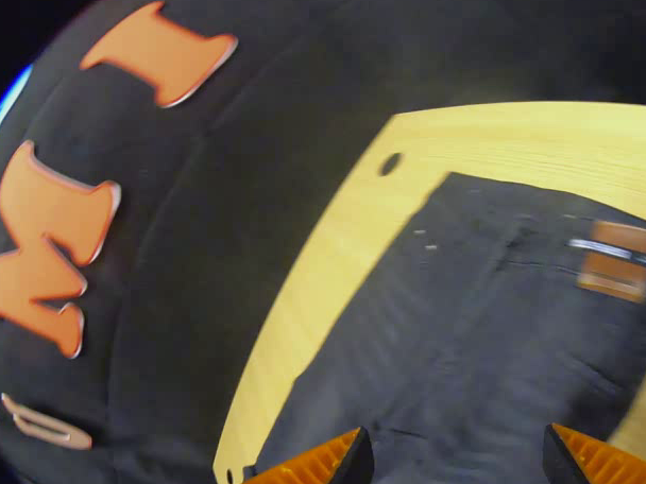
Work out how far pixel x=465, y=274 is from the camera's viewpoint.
11.8 inches
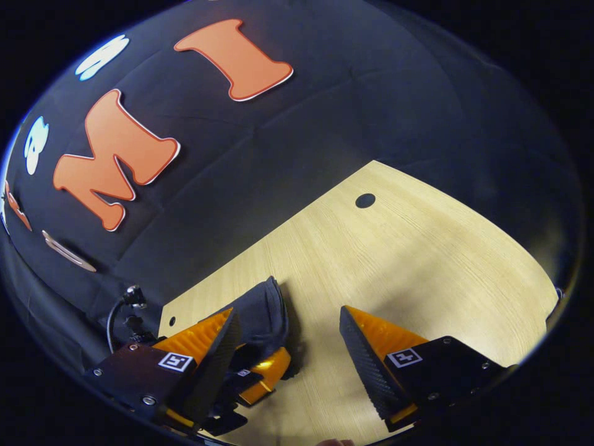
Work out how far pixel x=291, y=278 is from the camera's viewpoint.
16.9 inches
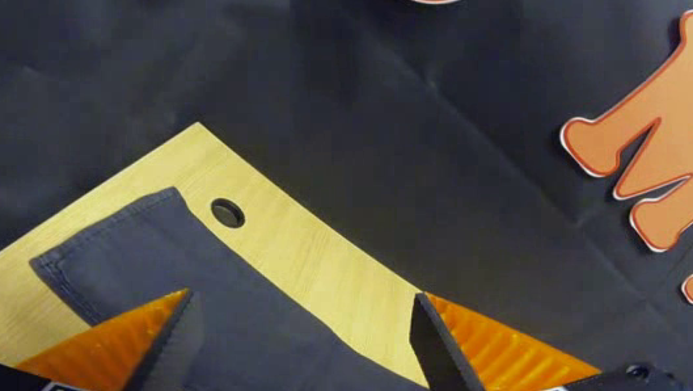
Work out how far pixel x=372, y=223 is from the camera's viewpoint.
29.8 inches
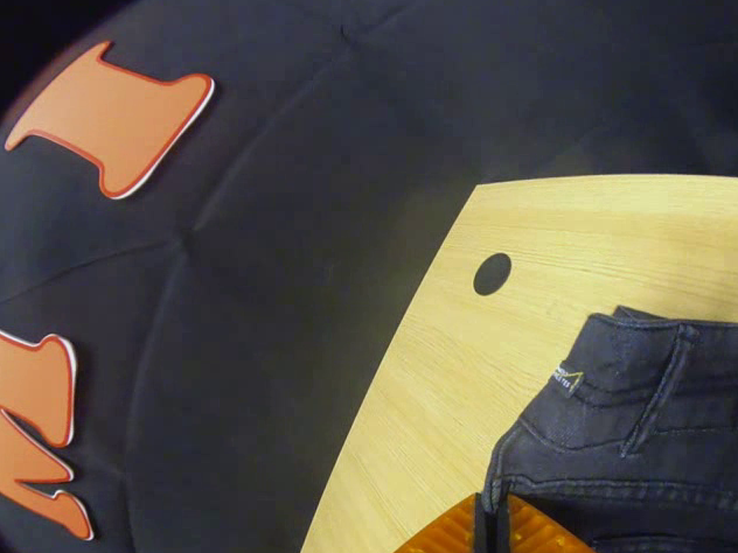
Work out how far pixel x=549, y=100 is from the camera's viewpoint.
17.7 inches
